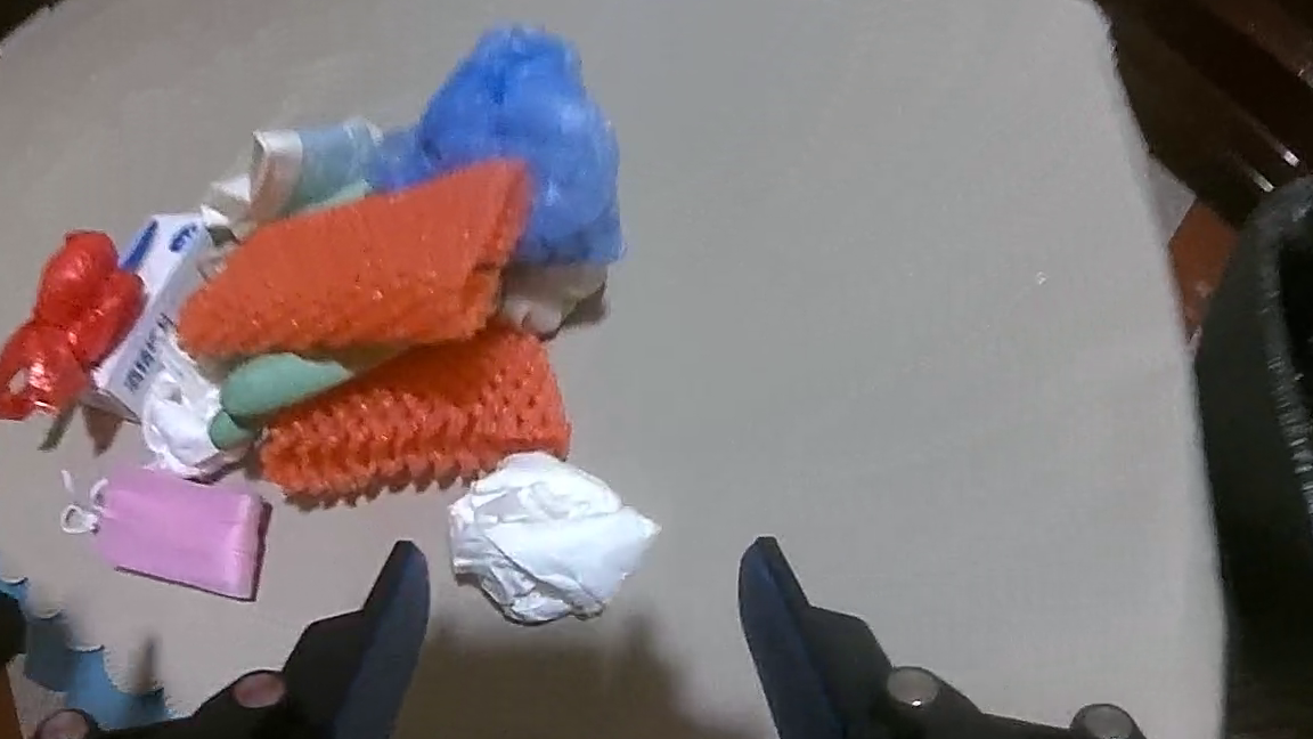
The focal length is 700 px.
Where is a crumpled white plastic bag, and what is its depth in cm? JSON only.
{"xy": [544, 550], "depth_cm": 18.6}
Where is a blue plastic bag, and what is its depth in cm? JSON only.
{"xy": [525, 144], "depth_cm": 21.4}
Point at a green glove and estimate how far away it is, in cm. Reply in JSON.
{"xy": [274, 382], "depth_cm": 21.0}
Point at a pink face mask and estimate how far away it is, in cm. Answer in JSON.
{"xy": [190, 536], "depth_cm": 22.5}
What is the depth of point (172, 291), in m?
0.283
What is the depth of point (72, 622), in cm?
23.0
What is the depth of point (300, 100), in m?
0.401
